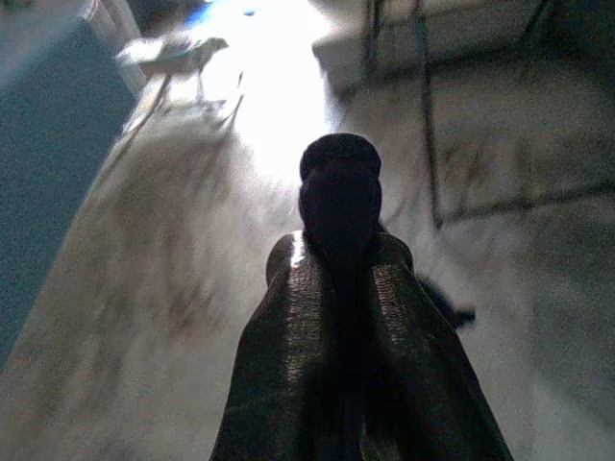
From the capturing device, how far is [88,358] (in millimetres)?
882

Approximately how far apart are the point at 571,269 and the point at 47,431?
1.154 m

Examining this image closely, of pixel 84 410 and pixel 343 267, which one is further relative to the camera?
pixel 84 410

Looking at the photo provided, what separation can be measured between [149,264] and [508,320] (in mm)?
878

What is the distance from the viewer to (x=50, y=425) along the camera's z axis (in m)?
0.810

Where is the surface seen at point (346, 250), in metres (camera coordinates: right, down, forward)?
(0.007, 0.003, 0.079)

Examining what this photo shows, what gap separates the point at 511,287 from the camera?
81.4 centimetres

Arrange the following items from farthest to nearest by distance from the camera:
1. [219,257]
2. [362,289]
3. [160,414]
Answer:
[219,257], [160,414], [362,289]

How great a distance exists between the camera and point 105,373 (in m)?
0.854

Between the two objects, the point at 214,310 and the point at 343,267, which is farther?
the point at 214,310

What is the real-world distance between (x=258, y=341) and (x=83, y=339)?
1.036 meters

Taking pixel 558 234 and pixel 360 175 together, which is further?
pixel 558 234

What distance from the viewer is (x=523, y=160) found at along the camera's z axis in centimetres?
104.0

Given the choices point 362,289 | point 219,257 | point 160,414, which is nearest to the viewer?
point 362,289

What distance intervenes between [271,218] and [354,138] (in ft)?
3.273

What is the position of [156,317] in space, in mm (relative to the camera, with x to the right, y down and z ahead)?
(-369, 198, 918)

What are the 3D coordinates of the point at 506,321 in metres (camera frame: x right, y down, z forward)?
(0.394, 0.175, 0.776)

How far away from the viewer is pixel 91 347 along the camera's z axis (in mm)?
900

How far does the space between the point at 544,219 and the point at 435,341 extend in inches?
38.93

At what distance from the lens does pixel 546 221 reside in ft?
2.936

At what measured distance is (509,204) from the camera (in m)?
0.922

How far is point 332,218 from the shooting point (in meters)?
0.078

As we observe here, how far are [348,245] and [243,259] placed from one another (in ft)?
3.037
